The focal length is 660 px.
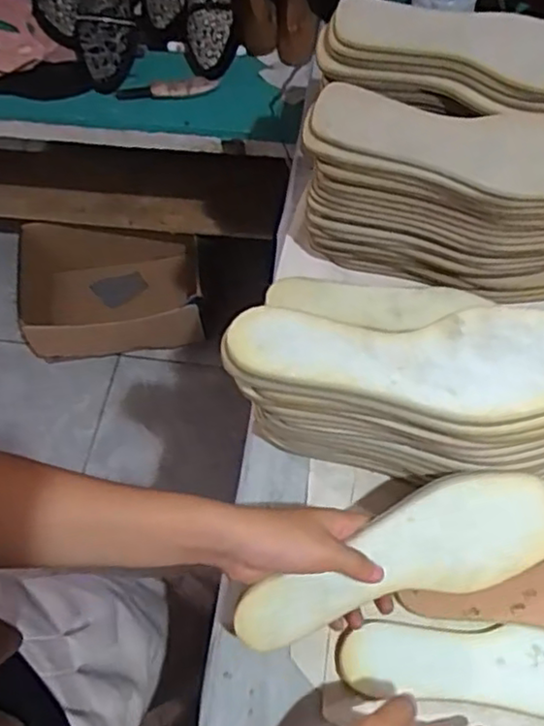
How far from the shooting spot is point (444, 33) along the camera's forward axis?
0.546 m

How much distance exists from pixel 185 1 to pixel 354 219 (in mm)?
589

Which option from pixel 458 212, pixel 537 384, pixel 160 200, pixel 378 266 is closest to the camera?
pixel 537 384

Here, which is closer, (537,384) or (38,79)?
(537,384)

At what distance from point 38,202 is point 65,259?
166 millimetres

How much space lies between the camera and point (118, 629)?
60.1 centimetres

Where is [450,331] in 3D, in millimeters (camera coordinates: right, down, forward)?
(122, -22, 438)

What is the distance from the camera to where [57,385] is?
1429 mm

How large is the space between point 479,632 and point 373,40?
1.614 ft

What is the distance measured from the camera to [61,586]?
0.601m

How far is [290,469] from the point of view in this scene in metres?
0.580

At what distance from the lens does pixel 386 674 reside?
0.481 meters

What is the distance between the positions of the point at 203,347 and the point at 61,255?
1.201ft

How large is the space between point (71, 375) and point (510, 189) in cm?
112.2

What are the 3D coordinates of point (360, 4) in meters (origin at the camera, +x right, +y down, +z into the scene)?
(0.078, -0.312, 0.567)

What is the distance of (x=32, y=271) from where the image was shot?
1474 mm

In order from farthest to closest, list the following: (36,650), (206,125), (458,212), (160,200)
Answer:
1. (160,200)
2. (206,125)
3. (458,212)
4. (36,650)

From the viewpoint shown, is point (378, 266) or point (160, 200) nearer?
point (378, 266)

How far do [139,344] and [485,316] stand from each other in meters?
1.025

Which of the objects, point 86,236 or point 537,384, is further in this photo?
point 86,236

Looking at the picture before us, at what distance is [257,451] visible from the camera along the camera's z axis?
0.584 metres

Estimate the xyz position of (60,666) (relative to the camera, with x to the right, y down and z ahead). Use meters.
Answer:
(-0.151, 0.220, 0.498)

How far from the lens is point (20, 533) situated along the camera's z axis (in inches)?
15.83
